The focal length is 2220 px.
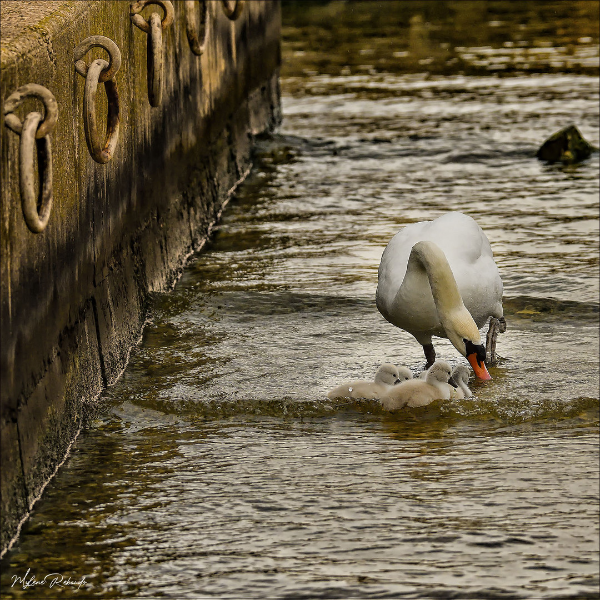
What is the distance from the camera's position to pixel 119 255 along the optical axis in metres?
13.1

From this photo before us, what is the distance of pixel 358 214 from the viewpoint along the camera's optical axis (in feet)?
64.1

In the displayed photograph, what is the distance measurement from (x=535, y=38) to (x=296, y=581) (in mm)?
29973

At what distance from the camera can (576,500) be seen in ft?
29.5

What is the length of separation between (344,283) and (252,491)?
629 cm

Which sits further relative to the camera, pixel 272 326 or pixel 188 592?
pixel 272 326

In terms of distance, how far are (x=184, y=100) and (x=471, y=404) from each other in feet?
22.8

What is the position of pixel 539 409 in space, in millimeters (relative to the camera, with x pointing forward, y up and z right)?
(10930, -539, 1180)

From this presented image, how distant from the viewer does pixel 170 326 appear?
1402 cm

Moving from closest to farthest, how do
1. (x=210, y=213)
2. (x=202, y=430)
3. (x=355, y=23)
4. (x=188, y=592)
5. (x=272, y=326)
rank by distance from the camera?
(x=188, y=592), (x=202, y=430), (x=272, y=326), (x=210, y=213), (x=355, y=23)

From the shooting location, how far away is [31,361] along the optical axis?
910 centimetres

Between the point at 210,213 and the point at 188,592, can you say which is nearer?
the point at 188,592

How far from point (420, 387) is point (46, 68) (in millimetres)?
2572

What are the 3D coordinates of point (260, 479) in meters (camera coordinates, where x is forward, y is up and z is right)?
(9.64, -0.78, -0.17)

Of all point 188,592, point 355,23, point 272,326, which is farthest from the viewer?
point 355,23

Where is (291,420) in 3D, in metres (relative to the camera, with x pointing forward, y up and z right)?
(11.05, -0.60, -0.04)

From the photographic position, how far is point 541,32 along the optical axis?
38.1 meters

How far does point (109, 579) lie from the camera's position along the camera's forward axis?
8.03m

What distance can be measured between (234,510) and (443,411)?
2.30 meters

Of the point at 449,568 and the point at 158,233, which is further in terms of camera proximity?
the point at 158,233

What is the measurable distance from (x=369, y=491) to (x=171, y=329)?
15.7 ft

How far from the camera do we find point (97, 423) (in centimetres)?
1093

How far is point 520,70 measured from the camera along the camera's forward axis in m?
31.7
